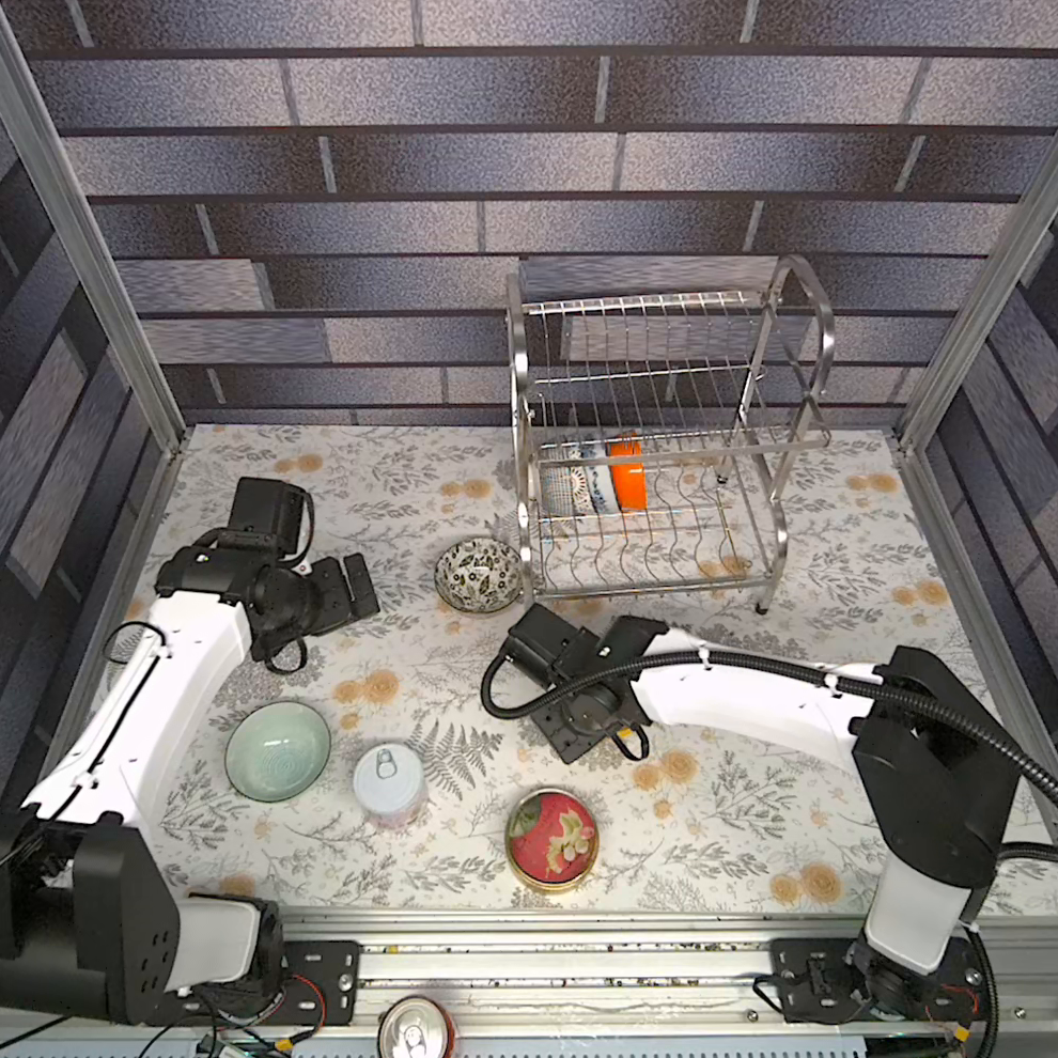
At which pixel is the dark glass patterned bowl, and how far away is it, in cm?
(559, 481), 100.6 cm
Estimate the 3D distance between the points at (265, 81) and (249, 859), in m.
0.85
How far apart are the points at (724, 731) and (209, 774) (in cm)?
61.0
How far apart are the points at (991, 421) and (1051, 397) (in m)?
0.13
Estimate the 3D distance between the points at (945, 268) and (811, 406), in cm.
42.9
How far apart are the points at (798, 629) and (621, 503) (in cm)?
28.3
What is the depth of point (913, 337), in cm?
114.8
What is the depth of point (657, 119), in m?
0.91
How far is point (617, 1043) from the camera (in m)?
0.73
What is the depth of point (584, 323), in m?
1.14
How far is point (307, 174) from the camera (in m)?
0.95
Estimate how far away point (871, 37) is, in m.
0.84
